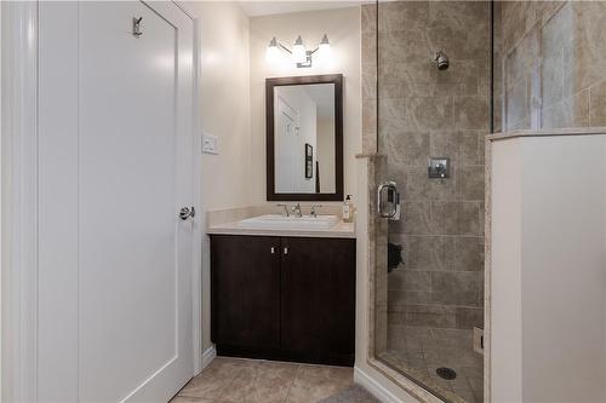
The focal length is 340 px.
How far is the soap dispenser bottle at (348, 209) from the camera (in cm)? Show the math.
Opposite edges: (348, 194), (348, 222)
Physical size ≈ 20.0 cm
Size in pixels = 222 - 194 = 28 px
Depth = focal length × physical size / size in pixels = 340 × 20.0 / 28 = 242.9 cm
